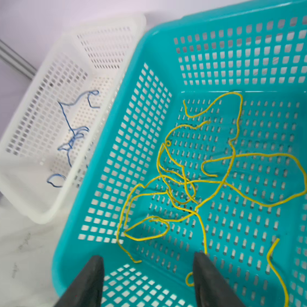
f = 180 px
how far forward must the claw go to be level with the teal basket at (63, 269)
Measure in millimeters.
~73 mm
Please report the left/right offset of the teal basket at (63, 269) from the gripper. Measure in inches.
left: 4 in
